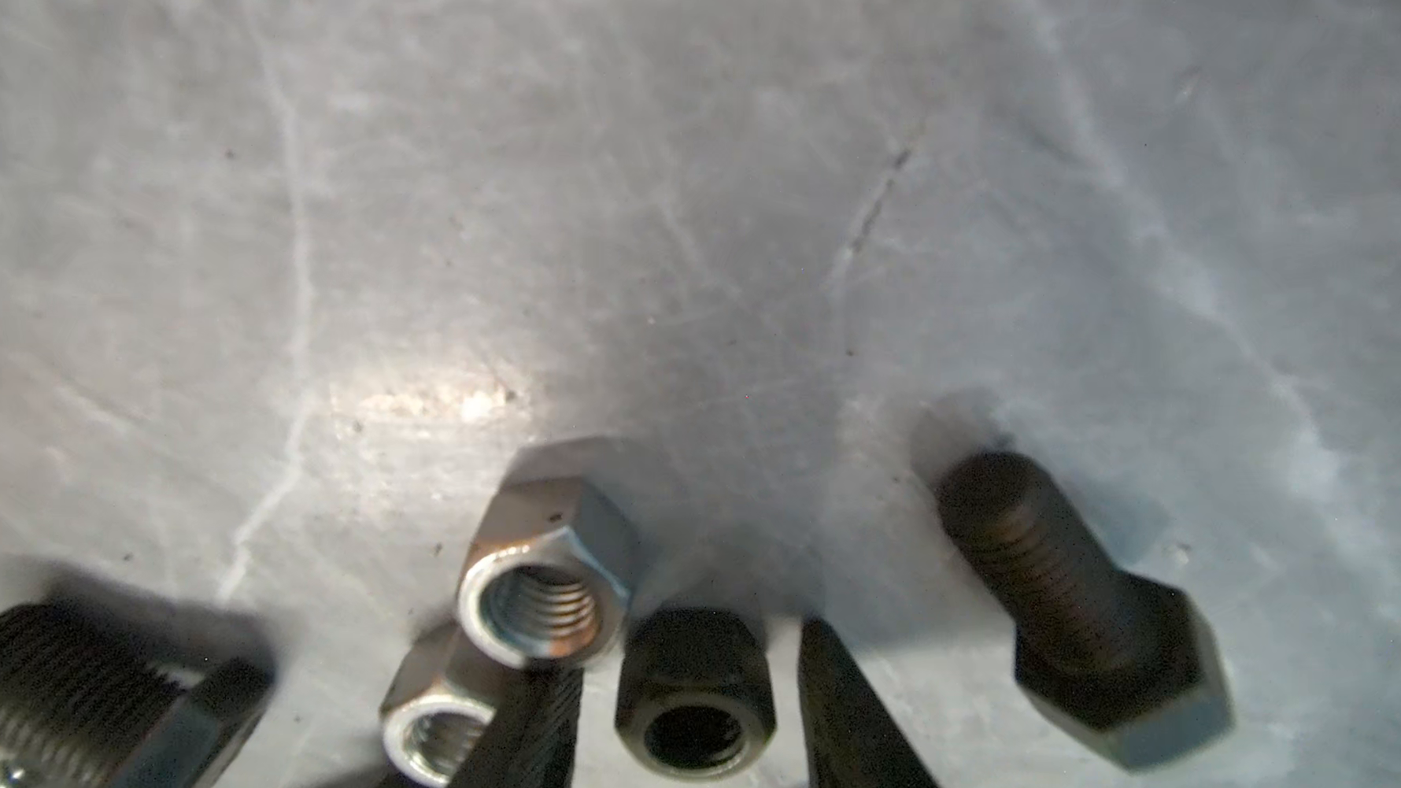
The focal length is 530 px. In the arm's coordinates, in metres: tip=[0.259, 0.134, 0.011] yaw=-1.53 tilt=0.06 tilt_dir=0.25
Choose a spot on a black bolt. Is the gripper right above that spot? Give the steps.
Black bolt: at (1082, 609)
Where the gripper would land: (685, 651)
Gap right in the image ≈ 0.054 m
Gap up in the image ≈ 0.024 m
Image right, in the arm's axes = (cos(yaw), sin(yaw)) = (cos(-1.53), sin(-1.53)) = (0.041, -0.999)
Image up, in the arm's axes = (-sin(yaw), cos(yaw)) = (0.999, 0.041)
Move = gap right · image right + gap up · image up = 0.054 · (0.041, -0.999) + 0.024 · (0.999, 0.041) = (0.026, -0.053) m
New position = tip + move = (0.259, 0.134) + (0.026, -0.053) = (0.285, 0.081) m
Length of the move = √(0.026² + (-0.053)²) = 0.059 m
Lined up (within 0.02 m)? 0.059 ≥ 0.02, so no
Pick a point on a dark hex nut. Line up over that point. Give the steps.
Dark hex nut: at (694, 721)
Where the gripper would land: (685, 651)
Gap right in the image ≈ 0.002 m
Gap up in the image ≈ -0.005 m
Image right, in the arm's axes = (cos(yaw), sin(yaw)) = (cos(-1.53), sin(-1.53)) = (0.041, -0.999)
Image up, in the arm's axes = (-sin(yaw), cos(yaw)) = (0.999, 0.041)
Move = gap right · image right + gap up · image up = 0.002 · (0.041, -0.999) + (-0.005) · (0.999, 0.041) = (-0.005, -0.002) m
New position = tip + move = (0.259, 0.134) + (-0.005, -0.002) = (0.254, 0.132) m
Length of the move = √((-0.005)² + (-0.002)²) = 0.005 m
Lined up to begin with (within 0.02 m)? 0.005 < 0.02, so yes
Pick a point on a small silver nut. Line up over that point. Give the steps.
Small silver nut: at (552, 560)
Where the gripper would land: (685, 651)
Gap right in the image ≈ -0.018 m
Gap up in the image ≈ 0.029 m
Image right, in the arm's axes = (cos(yaw), sin(yaw)) = (cos(-1.53), sin(-1.53)) = (0.041, -0.999)
Image up, in the arm's axes = (-sin(yaw), cos(yaw)) = (0.999, 0.041)
Move = gap right · image right + gap up · image up = -0.018 · (0.041, -0.999) + 0.029 · (0.999, 0.041) = (0.028, 0.019) m
New position = tip + move = (0.259, 0.134) + (0.028, 0.019) = (0.287, 0.153) m
Length of the move = √(0.028² + 0.019²) = 0.034 m
Lined up to begin with (within 0.02 m)? 0.034 ≥ 0.02, so no
